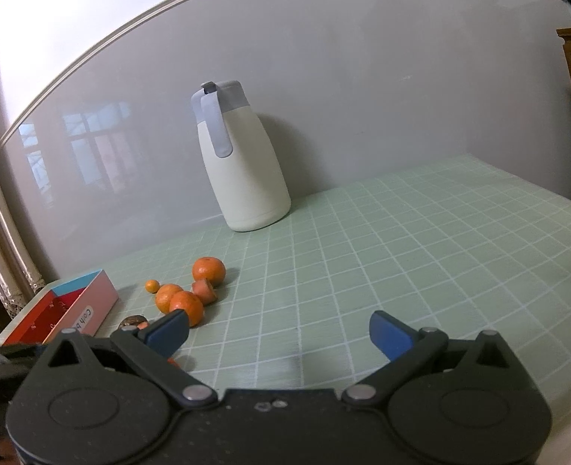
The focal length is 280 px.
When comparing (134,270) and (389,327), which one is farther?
(134,270)

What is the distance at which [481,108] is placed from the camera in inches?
19.57

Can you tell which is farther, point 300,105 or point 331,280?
point 300,105

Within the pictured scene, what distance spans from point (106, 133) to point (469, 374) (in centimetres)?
75.1

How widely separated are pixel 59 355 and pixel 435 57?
28.40 inches

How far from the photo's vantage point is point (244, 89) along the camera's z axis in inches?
20.41

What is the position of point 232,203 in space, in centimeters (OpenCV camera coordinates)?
(-9.2, -5.0, 47.7)

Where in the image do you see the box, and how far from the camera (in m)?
(89, 310), 0.324 m

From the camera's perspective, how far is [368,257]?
30.5cm

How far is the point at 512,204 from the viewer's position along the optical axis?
29.1cm

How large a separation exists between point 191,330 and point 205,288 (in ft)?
0.169

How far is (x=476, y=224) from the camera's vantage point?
0.929 feet

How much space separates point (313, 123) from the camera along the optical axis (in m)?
0.542

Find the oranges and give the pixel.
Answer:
(186, 307)

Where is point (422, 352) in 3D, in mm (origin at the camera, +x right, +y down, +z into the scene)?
(42, 36, 71)

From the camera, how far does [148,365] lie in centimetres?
6.4

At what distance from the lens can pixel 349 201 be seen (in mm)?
480

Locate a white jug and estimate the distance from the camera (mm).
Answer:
(246, 168), 449 mm

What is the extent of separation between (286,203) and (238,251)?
0.438ft
